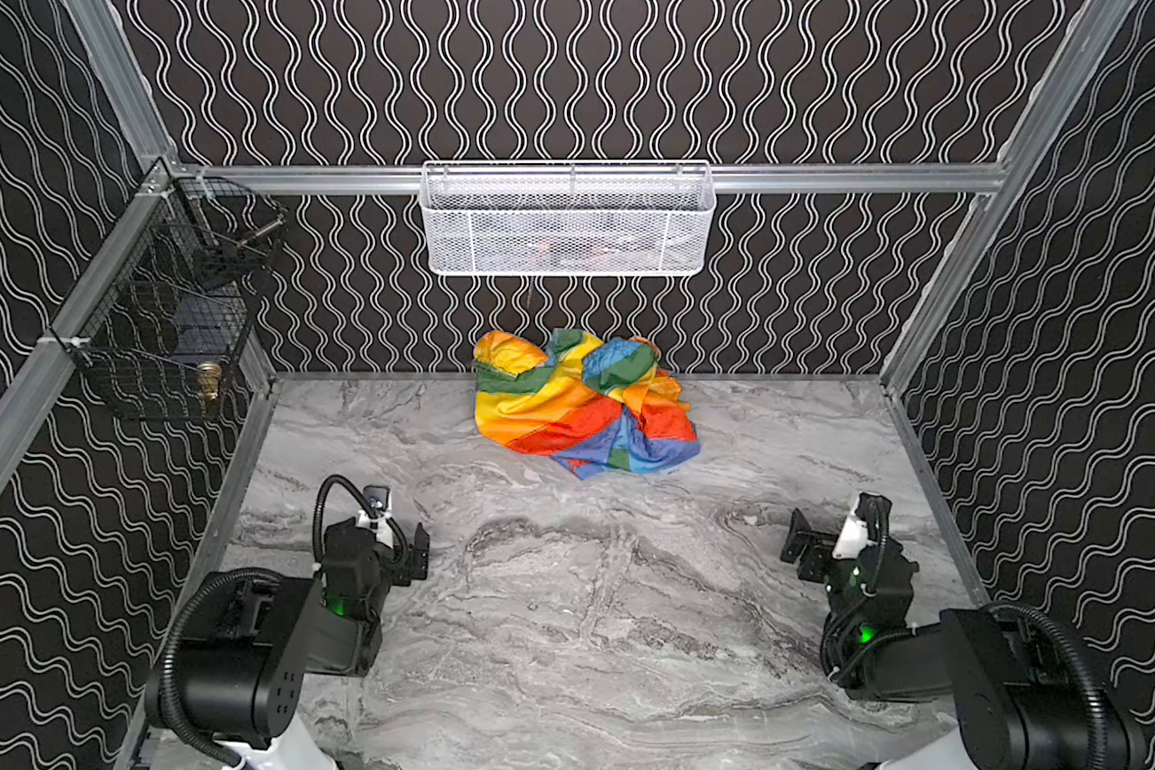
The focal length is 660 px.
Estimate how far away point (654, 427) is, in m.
1.058
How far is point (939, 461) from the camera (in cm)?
113.4
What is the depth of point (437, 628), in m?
0.923
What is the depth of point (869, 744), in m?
0.827
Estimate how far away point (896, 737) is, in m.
0.837
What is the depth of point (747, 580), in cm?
97.0
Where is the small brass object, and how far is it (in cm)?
(209, 372), 82.9 cm
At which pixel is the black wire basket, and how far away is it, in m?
(159, 340), 0.941 m
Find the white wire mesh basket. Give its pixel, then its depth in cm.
(563, 222), 61.6 cm
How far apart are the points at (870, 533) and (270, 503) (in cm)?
89.5
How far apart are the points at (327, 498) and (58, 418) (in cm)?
32.5
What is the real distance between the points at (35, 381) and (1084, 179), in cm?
123.2
